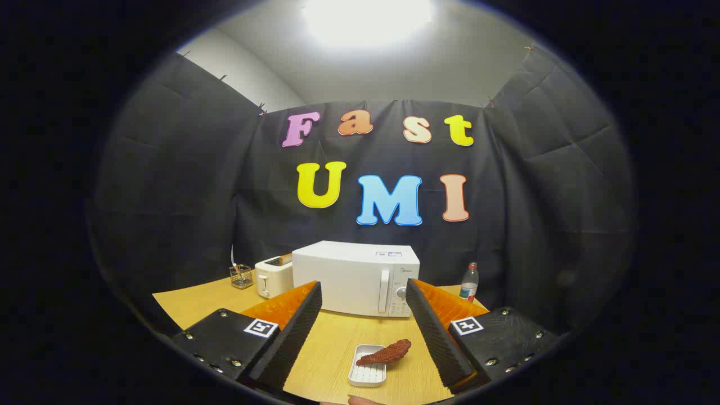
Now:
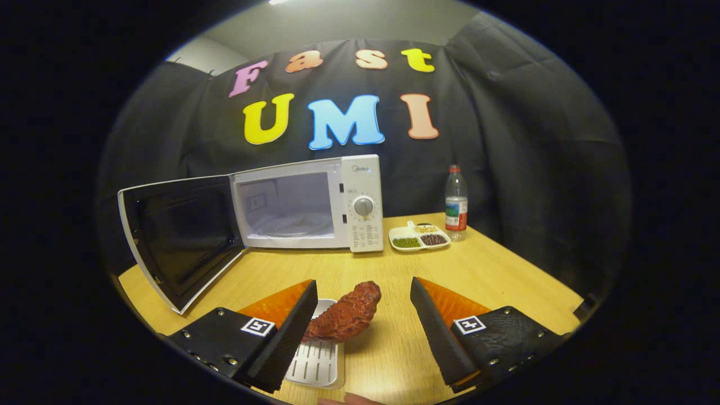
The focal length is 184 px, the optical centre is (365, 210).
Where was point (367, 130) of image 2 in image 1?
[408, 213]
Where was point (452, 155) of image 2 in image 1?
[477, 239]
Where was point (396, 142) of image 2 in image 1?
[431, 223]
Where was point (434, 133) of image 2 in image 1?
[465, 215]
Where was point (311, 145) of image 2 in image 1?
[359, 220]
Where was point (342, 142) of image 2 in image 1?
[385, 221]
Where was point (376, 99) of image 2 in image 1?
[418, 180]
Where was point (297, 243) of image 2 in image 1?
[347, 310]
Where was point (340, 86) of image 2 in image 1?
[387, 159]
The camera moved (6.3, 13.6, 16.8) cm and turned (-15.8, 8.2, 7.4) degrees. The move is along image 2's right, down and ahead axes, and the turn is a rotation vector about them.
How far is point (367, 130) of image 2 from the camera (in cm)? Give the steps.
Match in image 1: (408, 213)
Lens distortion: too large to triangulate
Estimated depth ~ 75.2 cm
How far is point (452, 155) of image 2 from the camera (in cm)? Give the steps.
Match in image 1: (477, 239)
Lens distortion: too large to triangulate
Estimated depth ~ 76.8 cm
